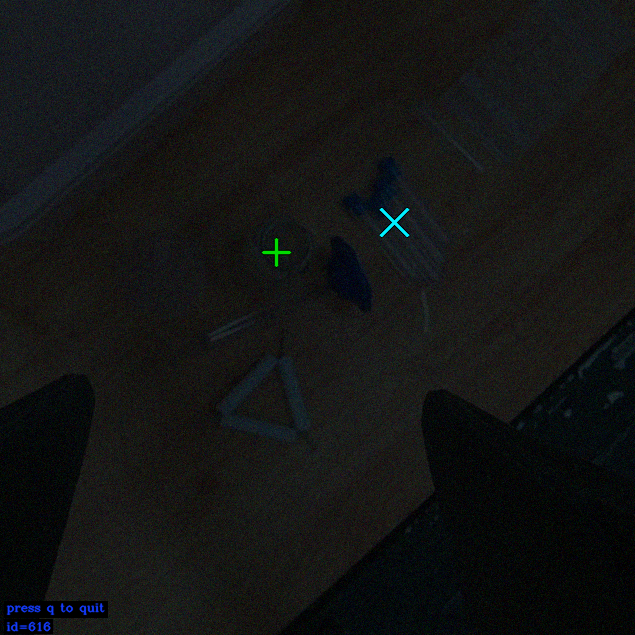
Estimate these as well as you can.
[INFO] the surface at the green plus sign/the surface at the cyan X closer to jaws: the surface at the green plus sign
